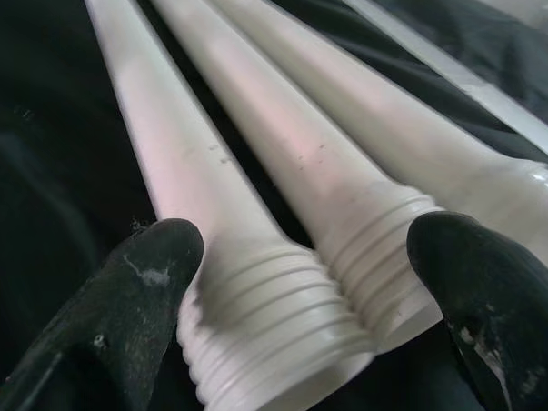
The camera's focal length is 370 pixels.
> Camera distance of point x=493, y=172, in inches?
4.5 in, roughly.
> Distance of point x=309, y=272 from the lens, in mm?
I'd estimate 100 mm.
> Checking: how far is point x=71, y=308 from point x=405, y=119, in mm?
~129 mm
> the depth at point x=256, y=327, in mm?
It's 88 mm away.
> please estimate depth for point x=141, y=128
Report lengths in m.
Roughly 0.156 m from the viewpoint.
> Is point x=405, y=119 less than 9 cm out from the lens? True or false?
False.
